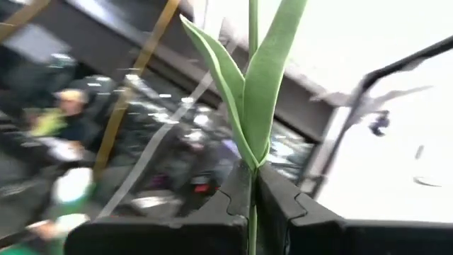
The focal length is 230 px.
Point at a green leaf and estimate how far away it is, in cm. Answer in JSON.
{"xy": [266, 67], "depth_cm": 10.3}
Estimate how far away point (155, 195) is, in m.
1.26
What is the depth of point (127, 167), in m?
3.28
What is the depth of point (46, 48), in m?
2.84
